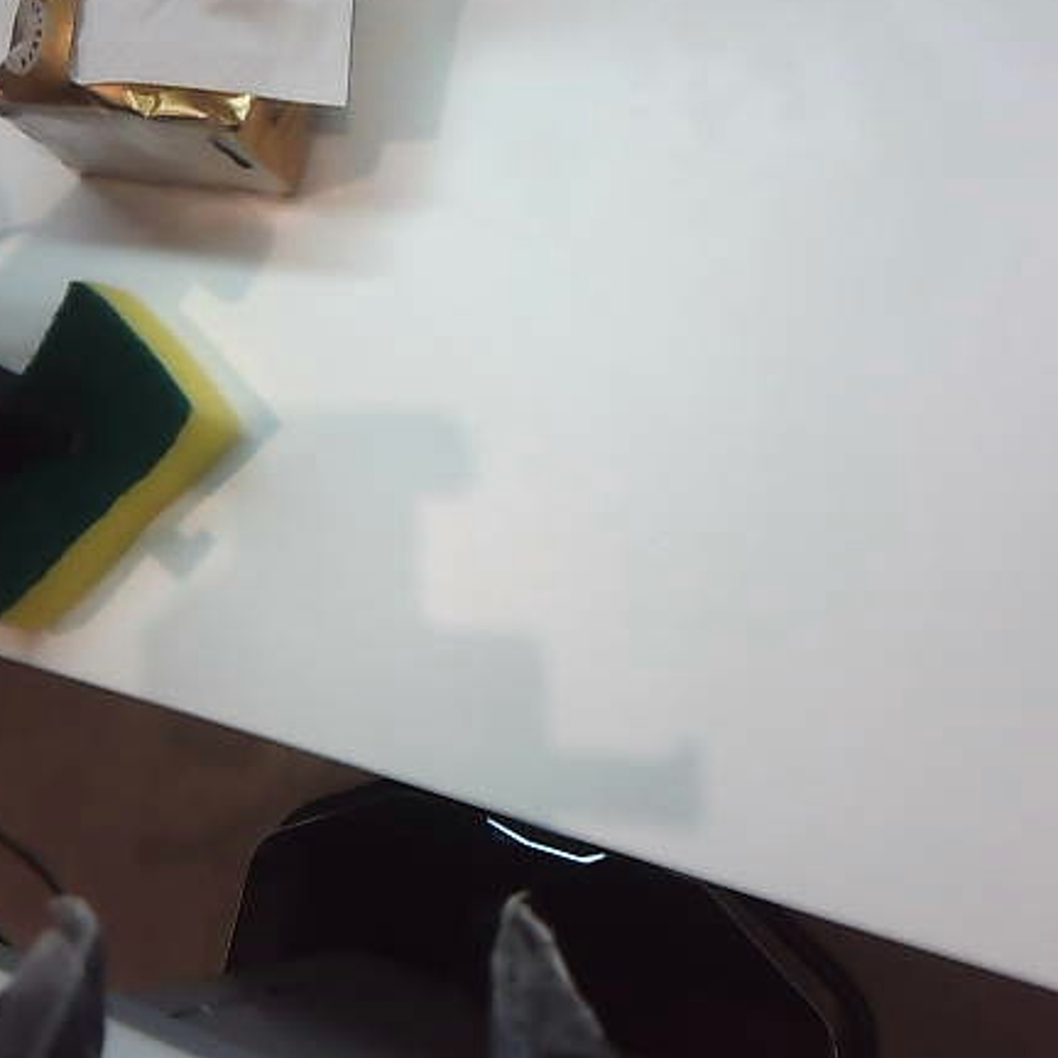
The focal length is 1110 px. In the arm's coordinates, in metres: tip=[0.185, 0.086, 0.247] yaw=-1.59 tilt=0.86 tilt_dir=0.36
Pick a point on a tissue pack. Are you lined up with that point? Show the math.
Tissue pack: pixel (162, 89)
Spot straight below the gripper: (717, 813)
Offset right in the image ~ -0.146 m
Offset up in the image ~ 0.211 m
Image right, in the arm's axes = (cos(yaw), sin(yaw)) = (cos(-1.59), sin(-1.59)) = (-0.019, -1.000)
Image up, in the arm's axes = (-sin(yaw), cos(yaw)) = (1.000, -0.019)
Move = offset right * image right + offset up * image up = -0.146 * (-0.019, -1.000) + 0.211 * (1.000, -0.019) = (0.214, 0.142) m
Goal = tip + move = (0.185, 0.086) + (0.214, 0.142) = (0.399, 0.228) m
Length of the move = sqrt(0.214**2 + 0.142**2) = 0.257 m
Lined up (within 0.02 m)? 0.257 >= 0.02, so no
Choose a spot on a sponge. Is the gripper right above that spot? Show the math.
Sponge: pixel (89, 446)
Spot straight below the gripper: (717, 813)
Offset right in the image ~ -0.192 m
Offset up in the image ~ 0.111 m
Image right, in the arm's axes = (cos(yaw), sin(yaw)) = (cos(-1.59), sin(-1.59)) = (-0.019, -1.000)
Image up, in the arm's axes = (-sin(yaw), cos(yaw)) = (1.000, -0.019)
Move = offset right * image right + offset up * image up = -0.192 * (-0.019, -1.000) + 0.111 * (1.000, -0.019) = (0.115, 0.190) m
Goal = tip + move = (0.185, 0.086) + (0.115, 0.190) = (0.300, 0.276) m
Length of the move = sqrt(0.115**2 + 0.190**2) = 0.222 m
Lined up (within 0.02 m)? 0.222 >= 0.02, so no
